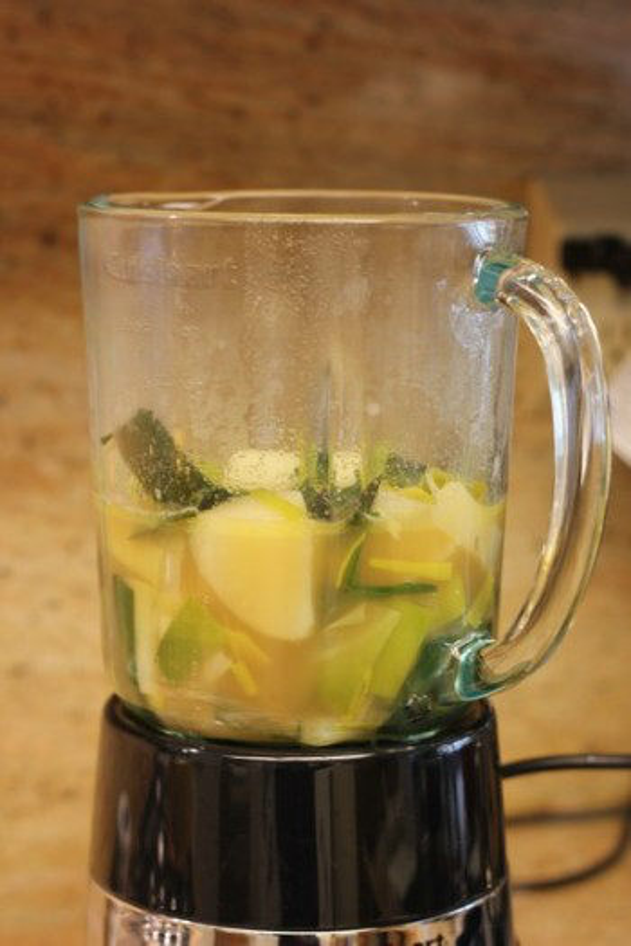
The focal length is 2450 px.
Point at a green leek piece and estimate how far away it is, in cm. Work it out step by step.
Pixel: (164, 465)
Edges: (123, 424), (210, 507)
Apparent size = sqrt((210 - 123)^2 + (507 - 424)^2) = 120 px
Physical size: about 4.1 cm
Depth = focal length * physical size / apparent size = 2450 * 4.1 / 120 = 83.7 cm
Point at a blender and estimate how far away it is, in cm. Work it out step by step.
Pixel: (318, 559)
Edges: (296, 937), (339, 197)
Apparent size = sqrt((339 - 296)^2 + (937 - 197)^2) = 741 px
Physical size: about 25.3 cm
Depth = focal length * physical size / apparent size = 2450 * 25.3 / 741 = 83.7 cm
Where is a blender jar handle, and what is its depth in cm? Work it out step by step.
Pixel: (568, 467)
Edges: (529, 673), (561, 280)
Apparent size = sqrt((561 - 529)^2 + (673 - 280)^2) = 394 px
Physical size: about 13.1 cm
Depth = focal length * physical size / apparent size = 2450 * 13.1 / 394 = 81.5 cm
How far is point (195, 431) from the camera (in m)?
0.842
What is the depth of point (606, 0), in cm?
112.2
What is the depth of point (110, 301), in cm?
85.7
